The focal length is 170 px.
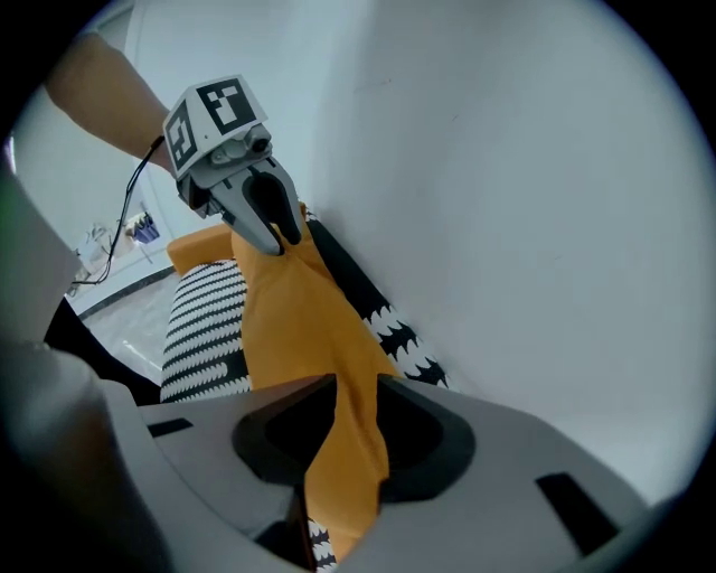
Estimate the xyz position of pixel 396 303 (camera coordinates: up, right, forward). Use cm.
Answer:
(-2.6, 7.1, 30.3)

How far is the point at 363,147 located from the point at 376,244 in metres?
0.176

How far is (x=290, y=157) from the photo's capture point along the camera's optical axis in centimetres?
63.5

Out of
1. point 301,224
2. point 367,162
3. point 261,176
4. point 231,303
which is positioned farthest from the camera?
point 231,303

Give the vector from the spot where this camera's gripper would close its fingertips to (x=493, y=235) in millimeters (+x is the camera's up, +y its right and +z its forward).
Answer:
(104, 136, 25)

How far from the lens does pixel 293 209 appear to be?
18.9 centimetres

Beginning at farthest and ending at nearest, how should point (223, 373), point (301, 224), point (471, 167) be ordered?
point (223, 373) > point (301, 224) > point (471, 167)

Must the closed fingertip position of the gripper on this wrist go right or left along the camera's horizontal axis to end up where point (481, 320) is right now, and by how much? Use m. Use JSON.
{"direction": "right", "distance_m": 0.149}

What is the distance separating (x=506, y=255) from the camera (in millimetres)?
127

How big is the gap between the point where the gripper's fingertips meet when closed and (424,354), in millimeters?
181

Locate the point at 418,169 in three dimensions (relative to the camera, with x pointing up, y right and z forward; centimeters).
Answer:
(14.7, 7.5, 17.6)

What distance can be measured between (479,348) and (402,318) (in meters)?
0.133

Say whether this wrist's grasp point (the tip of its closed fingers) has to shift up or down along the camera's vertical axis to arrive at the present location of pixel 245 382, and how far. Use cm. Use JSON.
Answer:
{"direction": "down", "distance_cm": 20.0}

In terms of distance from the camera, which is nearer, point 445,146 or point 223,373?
point 445,146

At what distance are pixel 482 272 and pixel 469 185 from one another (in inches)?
3.54

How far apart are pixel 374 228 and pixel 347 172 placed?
14.1 centimetres

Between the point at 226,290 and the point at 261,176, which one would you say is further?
the point at 226,290

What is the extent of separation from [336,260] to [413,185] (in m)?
0.238

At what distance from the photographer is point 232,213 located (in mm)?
134

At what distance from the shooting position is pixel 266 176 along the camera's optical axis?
0.156 m

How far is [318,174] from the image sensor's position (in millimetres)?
433

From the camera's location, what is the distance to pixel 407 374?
0.736 feet

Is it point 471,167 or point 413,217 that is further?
point 413,217

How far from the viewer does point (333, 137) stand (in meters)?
0.300

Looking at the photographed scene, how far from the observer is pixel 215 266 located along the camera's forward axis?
64.7 cm

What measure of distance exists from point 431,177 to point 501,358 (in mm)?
224

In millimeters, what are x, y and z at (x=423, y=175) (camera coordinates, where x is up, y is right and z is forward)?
(138, 79, 174)
